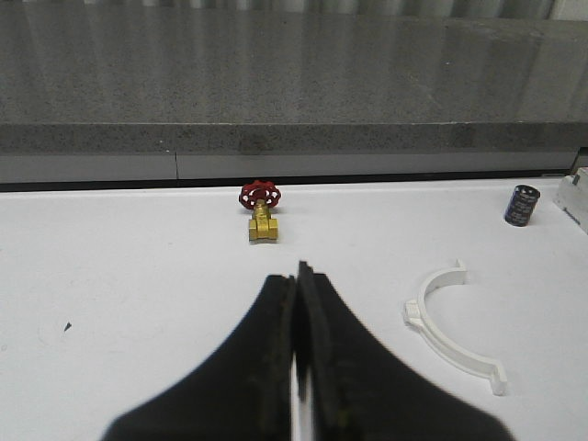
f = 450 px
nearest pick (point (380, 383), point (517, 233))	point (380, 383)
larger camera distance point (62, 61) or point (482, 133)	point (62, 61)
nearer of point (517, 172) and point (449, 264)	point (449, 264)
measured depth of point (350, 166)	63.1 centimeters
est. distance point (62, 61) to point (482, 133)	64.3 centimeters
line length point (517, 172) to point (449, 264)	25.0 centimeters
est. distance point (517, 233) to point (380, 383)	54.6 centimeters
